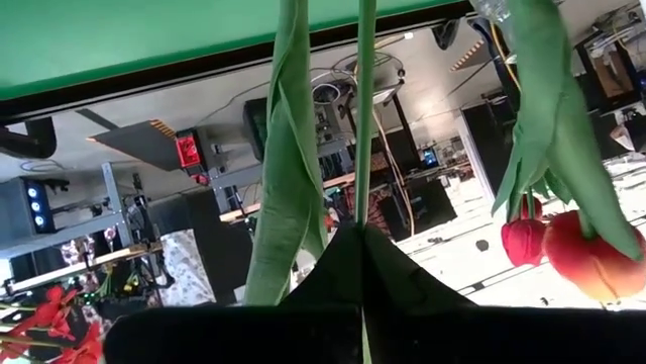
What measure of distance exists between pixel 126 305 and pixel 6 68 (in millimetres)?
3759

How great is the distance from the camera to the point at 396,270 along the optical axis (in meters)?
0.073

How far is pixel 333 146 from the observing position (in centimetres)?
309.5

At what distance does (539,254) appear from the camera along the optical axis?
31.2cm

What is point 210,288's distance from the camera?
17.012ft

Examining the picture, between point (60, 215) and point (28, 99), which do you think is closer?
point (28, 99)

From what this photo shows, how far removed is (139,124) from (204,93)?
584 millimetres

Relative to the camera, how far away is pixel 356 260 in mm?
78

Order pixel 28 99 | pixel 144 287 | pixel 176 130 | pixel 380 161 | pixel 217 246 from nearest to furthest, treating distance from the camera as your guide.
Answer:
pixel 28 99, pixel 176 130, pixel 380 161, pixel 144 287, pixel 217 246

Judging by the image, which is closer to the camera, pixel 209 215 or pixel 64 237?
pixel 64 237

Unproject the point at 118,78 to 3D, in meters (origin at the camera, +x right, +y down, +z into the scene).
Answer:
(-0.242, -0.123, 0.375)

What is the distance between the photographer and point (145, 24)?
313 mm

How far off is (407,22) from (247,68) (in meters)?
0.227

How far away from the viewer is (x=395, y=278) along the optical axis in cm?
6.9

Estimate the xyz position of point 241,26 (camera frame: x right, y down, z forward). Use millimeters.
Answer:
(-96, -176, 363)

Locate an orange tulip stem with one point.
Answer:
(364, 111)

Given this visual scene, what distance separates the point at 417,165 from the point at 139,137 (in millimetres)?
2505

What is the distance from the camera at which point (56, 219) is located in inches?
119.28
